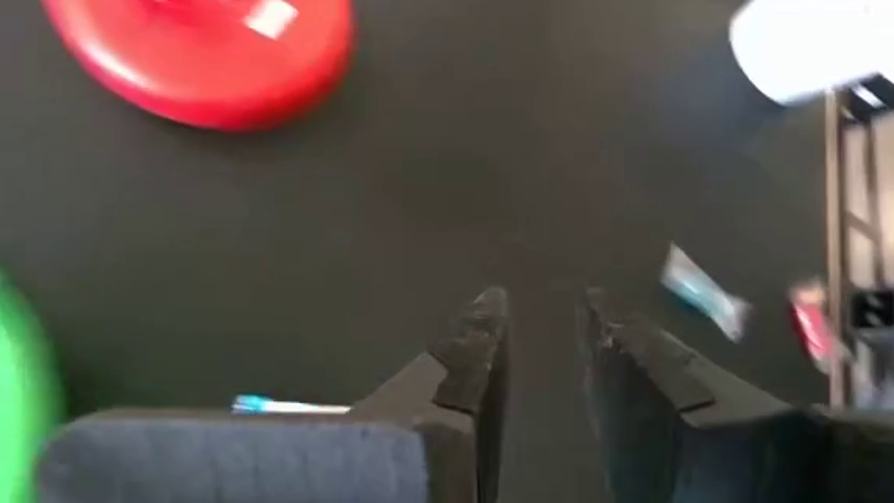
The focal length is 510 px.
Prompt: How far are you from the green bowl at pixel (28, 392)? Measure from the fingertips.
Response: 12.9 centimetres from the fingertips.

